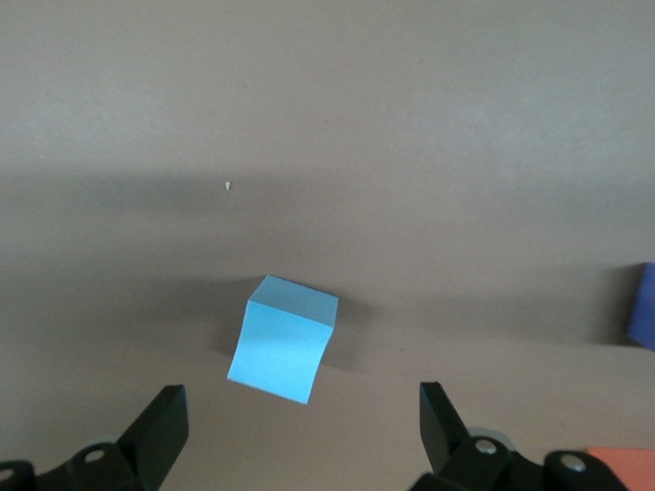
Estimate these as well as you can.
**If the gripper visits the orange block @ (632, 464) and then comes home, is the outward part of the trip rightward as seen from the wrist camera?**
yes

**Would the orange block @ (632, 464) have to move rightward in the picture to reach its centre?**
no

